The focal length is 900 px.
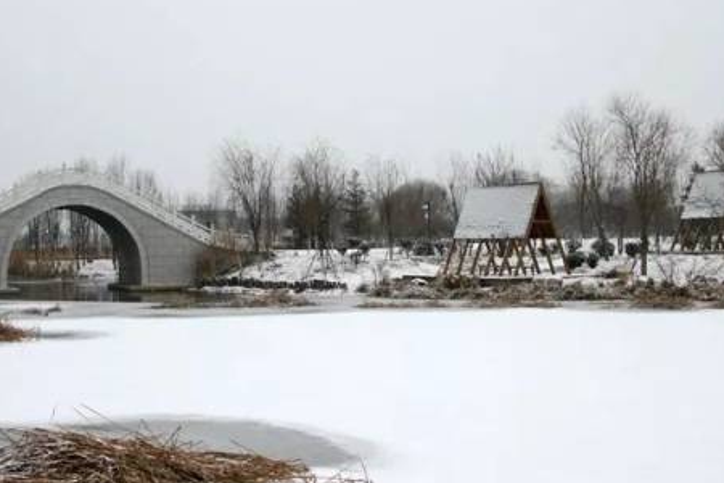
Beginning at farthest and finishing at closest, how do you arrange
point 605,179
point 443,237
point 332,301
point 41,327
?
1. point 443,237
2. point 605,179
3. point 332,301
4. point 41,327

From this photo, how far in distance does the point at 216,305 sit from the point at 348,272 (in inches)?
498

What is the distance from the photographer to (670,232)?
74.9m

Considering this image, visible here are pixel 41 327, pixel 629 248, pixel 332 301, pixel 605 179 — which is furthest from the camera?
pixel 605 179

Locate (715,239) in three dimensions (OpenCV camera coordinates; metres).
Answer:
(16.59, -0.13, 43.08)

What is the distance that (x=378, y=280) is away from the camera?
35061mm

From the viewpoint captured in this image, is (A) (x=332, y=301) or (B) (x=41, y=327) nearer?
(B) (x=41, y=327)

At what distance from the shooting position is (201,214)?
7431 cm

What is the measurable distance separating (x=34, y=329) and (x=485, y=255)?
28.5 meters

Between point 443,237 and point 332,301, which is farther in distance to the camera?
point 443,237

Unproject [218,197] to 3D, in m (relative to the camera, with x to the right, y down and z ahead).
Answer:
(-11.80, -3.62, 73.56)

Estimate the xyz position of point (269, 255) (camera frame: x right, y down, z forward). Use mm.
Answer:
(-4636, 681, 45113)

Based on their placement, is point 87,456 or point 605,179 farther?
point 605,179

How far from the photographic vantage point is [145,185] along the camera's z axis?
78.5 meters

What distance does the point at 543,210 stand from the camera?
35.8 meters

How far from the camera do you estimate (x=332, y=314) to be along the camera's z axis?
868 inches

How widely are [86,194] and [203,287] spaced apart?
22.8ft

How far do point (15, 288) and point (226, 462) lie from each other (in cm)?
3767

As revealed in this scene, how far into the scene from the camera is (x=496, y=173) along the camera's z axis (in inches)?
2593

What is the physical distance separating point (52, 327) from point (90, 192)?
23746 mm

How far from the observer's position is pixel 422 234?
73801 mm

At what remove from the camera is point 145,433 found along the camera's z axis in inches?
315

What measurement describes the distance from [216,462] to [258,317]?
14910 millimetres
